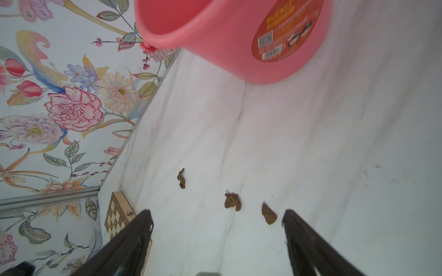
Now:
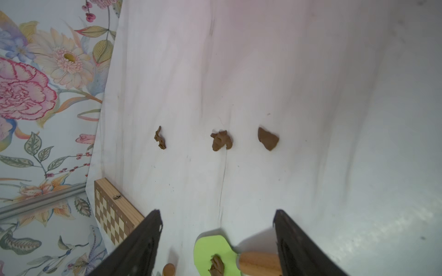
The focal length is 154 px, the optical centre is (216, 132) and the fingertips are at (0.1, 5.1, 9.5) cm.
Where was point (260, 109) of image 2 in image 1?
[266, 189]
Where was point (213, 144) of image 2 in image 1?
[225, 202]
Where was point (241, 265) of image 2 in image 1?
out of view
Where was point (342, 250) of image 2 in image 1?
out of view
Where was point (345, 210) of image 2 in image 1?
out of view
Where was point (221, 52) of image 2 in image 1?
[244, 136]
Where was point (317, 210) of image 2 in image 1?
out of view
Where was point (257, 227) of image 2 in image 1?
out of view
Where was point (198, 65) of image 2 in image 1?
[224, 137]
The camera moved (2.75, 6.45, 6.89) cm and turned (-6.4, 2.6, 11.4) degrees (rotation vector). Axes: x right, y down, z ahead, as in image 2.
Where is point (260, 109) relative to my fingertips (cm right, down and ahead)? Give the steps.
Match in image 1: (266, 189)
Lens distortion: small, but non-square pixels can throw off triangulation
Depth ≈ 17.9 cm
Right of the camera ≈ 5.2 cm
Down from the camera ≈ -2.5 cm
From the fingertips = (right, down, depth) − fingertips = (5.2, -2.5, 17.9) − (0.1, 5.1, 9.5) = (5.1, -7.6, 8.4) cm
Would the fingertips close on that exact spot? no
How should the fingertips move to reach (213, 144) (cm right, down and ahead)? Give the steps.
Match in image 1: (225, 202)
Lens distortion: small, but non-square pixels can throw off triangulation
Depth ≈ 21.5 cm
Right of the camera = (x − centre x) × depth / focal length = (213 − 216) × 21.5 / 154 = -0.4 cm
Down from the camera = (y − centre y) × depth / focal length = (144 − 132) × 21.5 / 154 = 1.7 cm
From the fingertips = (right, down, depth) − fingertips = (-0.4, 1.7, 21.5) − (0.1, 5.1, 9.5) = (-0.5, -3.4, 12.0) cm
Would the fingertips close on that exact spot? no
